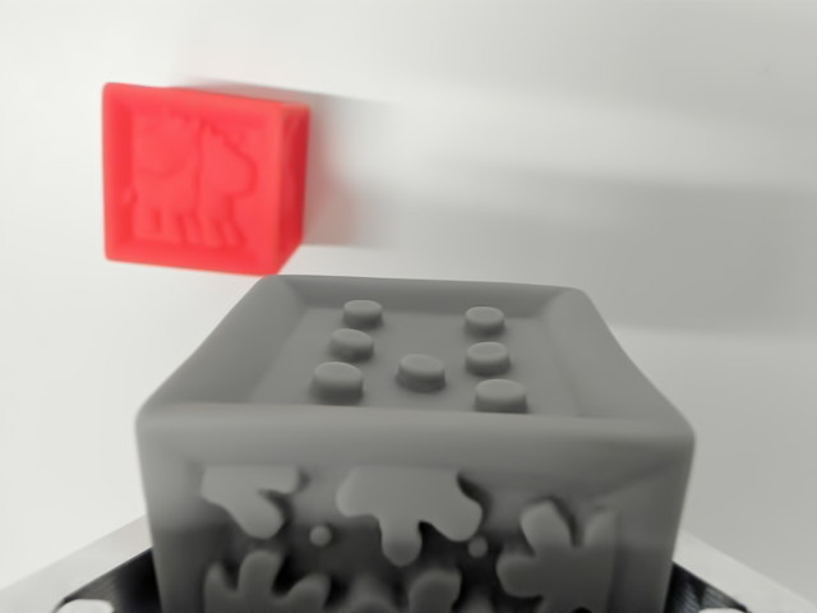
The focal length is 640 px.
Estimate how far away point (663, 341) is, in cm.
26.8
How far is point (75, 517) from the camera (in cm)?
29.7
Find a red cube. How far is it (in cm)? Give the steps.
Location: (206, 166)
Opposite edges: (195, 267), (208, 92)
Apparent size = sqrt((208 - 195)**2 + (267 - 92)**2) = 175 px
Actual size ~ 5.4 cm
Depth = focal length * actual size / apparent size = 640 * 5.4 / 175 = 19.7 cm
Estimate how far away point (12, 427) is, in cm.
28.4
